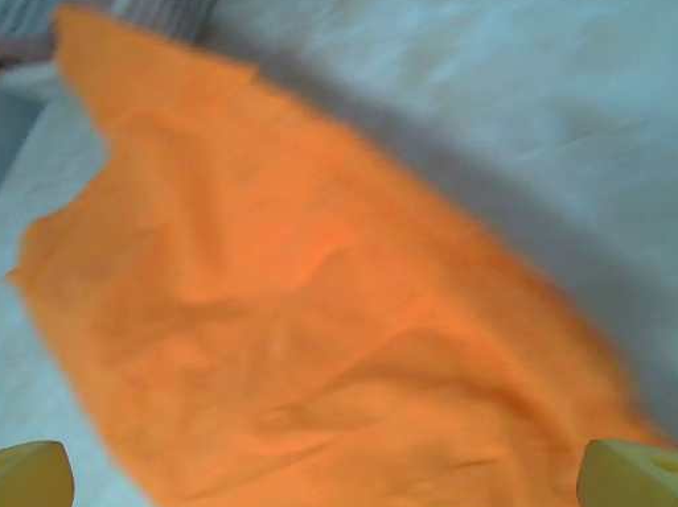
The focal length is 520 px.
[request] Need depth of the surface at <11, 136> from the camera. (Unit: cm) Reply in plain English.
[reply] Roughly 65.2 cm from the viewpoint.
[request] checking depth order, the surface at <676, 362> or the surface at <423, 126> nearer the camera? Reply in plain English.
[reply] The surface at <676, 362> is nearer the lens.
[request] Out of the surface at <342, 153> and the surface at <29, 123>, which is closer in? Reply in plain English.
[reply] That's the surface at <342, 153>.
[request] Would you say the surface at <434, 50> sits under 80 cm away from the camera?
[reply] yes
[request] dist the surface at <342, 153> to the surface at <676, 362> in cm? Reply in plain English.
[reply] Best guess: 20.9 cm.
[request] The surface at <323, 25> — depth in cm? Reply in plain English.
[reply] About 44.7 cm from the camera.
